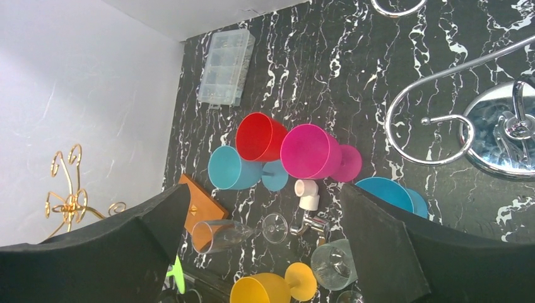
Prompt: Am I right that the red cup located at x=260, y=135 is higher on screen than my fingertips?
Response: Yes

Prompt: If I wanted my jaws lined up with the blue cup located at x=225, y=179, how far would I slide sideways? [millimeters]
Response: Left by 78 mm

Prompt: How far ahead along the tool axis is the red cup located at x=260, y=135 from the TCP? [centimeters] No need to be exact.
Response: 28 cm

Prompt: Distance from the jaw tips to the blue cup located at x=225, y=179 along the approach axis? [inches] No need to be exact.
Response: 9 in

